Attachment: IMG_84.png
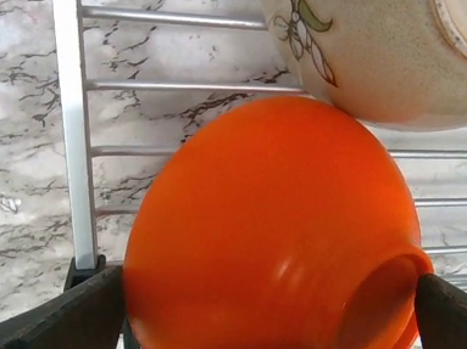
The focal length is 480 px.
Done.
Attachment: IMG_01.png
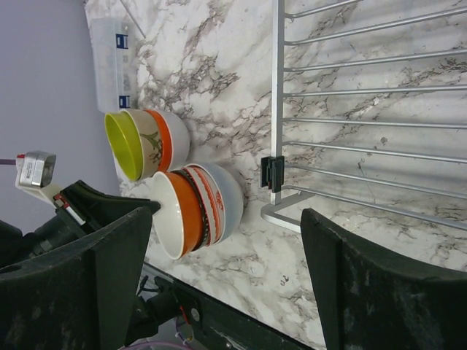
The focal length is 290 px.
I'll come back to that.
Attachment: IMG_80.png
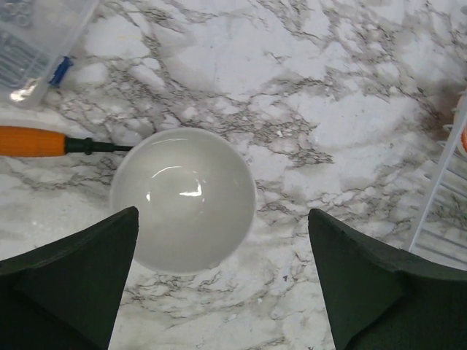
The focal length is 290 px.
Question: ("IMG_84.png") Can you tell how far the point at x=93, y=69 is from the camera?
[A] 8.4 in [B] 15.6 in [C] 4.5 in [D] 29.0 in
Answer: A

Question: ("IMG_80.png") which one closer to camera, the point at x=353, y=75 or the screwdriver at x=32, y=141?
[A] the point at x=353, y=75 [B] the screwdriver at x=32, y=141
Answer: B

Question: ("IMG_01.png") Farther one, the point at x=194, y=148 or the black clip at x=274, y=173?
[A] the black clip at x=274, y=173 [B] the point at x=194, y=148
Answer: B

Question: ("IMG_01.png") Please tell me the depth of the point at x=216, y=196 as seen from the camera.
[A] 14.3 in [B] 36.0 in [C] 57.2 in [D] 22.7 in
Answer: A

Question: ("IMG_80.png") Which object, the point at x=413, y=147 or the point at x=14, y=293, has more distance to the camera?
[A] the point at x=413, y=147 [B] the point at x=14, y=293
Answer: A

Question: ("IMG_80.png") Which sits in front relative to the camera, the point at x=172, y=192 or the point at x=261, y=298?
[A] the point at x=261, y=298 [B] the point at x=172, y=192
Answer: B

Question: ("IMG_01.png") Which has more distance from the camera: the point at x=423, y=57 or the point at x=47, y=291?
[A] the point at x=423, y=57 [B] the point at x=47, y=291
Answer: A

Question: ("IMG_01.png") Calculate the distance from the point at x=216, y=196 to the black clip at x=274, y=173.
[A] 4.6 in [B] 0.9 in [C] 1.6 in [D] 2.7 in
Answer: A

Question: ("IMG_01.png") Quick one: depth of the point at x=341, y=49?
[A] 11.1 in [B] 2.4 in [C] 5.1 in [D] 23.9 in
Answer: A

